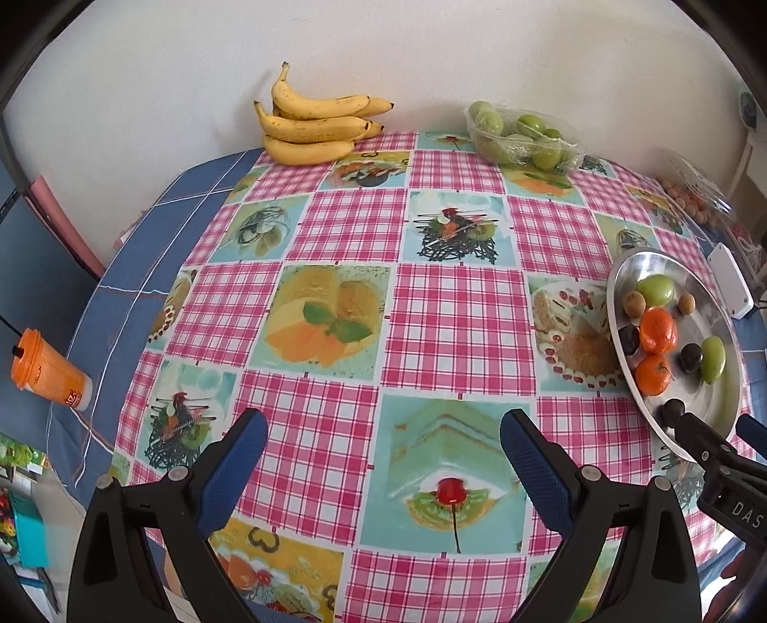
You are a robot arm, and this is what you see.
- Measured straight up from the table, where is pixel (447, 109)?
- around 1.7 inches
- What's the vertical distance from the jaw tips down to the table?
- around 3.3 inches
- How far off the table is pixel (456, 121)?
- around 0.8 inches
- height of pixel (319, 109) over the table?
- around 3.3 inches
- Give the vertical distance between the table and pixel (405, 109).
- around 1.7 inches
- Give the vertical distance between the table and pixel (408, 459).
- around 0.0 inches
